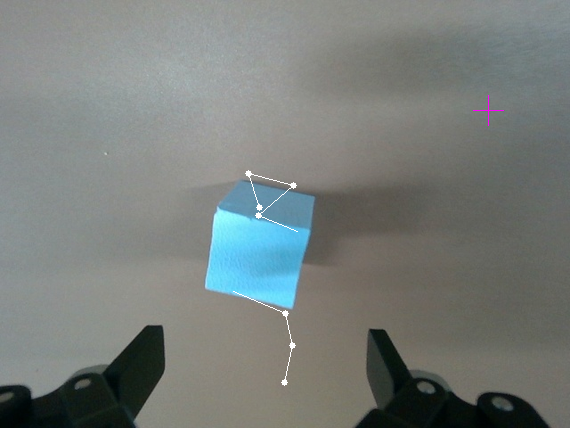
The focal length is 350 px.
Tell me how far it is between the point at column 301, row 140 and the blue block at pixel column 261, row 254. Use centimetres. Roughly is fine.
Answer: 8 cm
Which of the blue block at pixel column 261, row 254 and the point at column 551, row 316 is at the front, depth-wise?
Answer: The blue block at pixel column 261, row 254
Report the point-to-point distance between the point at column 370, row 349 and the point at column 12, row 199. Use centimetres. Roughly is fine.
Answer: 30 cm
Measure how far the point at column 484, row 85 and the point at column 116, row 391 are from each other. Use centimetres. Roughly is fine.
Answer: 25 cm
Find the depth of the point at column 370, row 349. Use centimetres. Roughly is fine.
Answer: 14 cm
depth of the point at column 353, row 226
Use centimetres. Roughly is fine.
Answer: 26 cm
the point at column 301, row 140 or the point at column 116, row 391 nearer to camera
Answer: The point at column 116, row 391
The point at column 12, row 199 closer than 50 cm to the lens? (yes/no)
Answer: Yes
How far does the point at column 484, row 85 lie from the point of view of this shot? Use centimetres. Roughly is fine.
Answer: 21 cm
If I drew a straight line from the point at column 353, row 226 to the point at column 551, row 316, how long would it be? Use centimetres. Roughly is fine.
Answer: 17 cm
